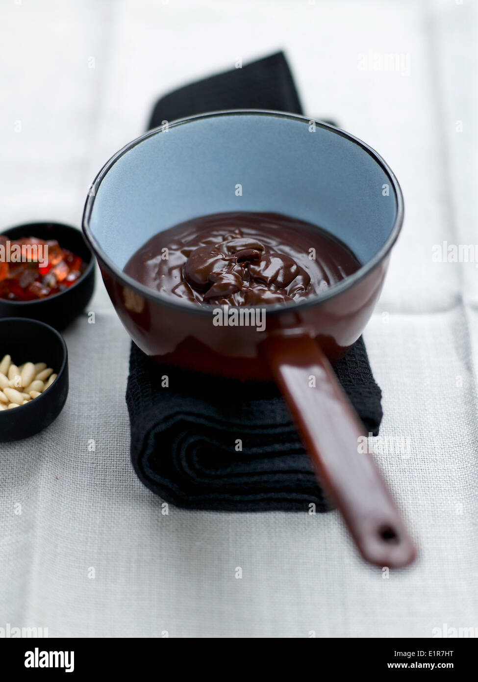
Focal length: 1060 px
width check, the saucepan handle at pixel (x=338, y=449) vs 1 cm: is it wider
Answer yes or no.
yes
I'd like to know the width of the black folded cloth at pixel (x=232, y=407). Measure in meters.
0.123 m
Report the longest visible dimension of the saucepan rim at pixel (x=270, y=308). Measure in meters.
0.151 m
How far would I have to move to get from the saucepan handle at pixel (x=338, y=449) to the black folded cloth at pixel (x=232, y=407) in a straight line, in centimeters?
10.7 cm
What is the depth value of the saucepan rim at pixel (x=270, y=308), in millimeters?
479 mm
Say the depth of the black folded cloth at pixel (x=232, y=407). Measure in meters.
0.535 m
